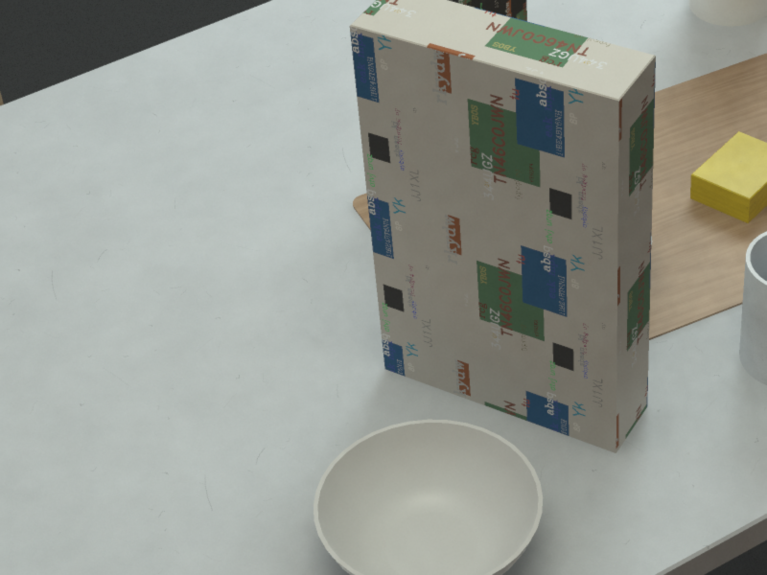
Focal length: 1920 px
**Question:** Can you tell if the bowl seen at (429,501) is more than 1 m away from the camera?
**Answer:** Yes

**Question:** Along the viewing direction, how far away is the surface at (428,437) (meters)? A rough figure will do. Reply in plain English.
**Answer:** From where the picture was taken, the surface at (428,437) is about 1.3 m away.

**Question:** Is the box seen at (733,178) further away from the camera than the surface at (546,10)?
**Answer:** No

**Question:** How far does the surface at (561,360) lie from the point of view of this shot (meters)? A rough figure will do. Reply in plain English.
**Answer:** The photo places the surface at (561,360) at a depth of 1.3 m.

**Question:** dist the box seen at (733,178) to the bowl seen at (429,501) (meters)? A rough figure will do. Reply in plain English.
**Answer:** The actual distance between the box seen at (733,178) and the bowl seen at (429,501) is close to 0.4 m.

**Question:** Find the distance between the surface at (697,352) and the camera. In meters, please. A rough figure will do. Reply in plain English.
**Answer:** From the lens, the surface at (697,352) is about 1.4 m away.

